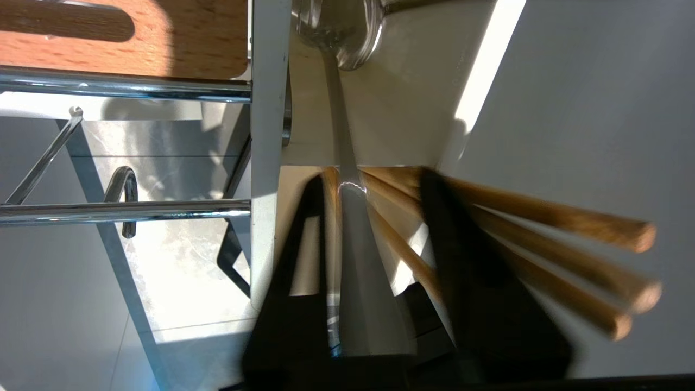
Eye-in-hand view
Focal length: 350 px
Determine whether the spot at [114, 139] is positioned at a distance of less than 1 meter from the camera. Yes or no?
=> yes
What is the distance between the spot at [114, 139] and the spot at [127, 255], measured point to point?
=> 0.324 meters
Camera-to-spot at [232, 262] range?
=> 0.672 meters
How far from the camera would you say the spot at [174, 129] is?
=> 0.730 meters
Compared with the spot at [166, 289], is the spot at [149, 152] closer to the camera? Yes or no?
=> yes
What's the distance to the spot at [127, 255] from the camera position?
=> 0.882 meters
